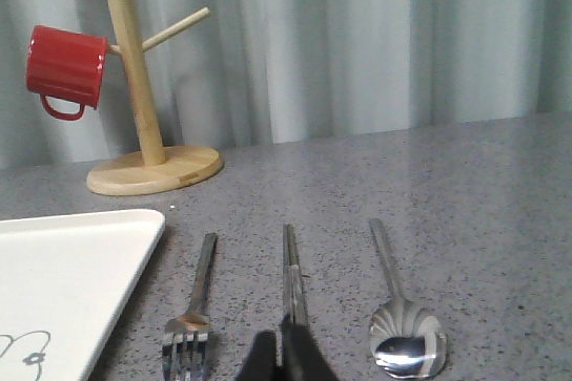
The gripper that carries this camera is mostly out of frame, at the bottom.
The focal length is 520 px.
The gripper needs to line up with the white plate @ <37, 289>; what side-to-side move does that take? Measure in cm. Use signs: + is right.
-16.5

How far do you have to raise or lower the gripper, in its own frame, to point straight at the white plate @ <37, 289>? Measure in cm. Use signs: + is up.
-9.5

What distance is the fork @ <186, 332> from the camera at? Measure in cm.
26.5

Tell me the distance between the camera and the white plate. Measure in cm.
35.5

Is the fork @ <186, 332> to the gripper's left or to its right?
left

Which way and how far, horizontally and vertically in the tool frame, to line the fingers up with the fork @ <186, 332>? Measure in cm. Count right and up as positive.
(-4.8, -7.3)

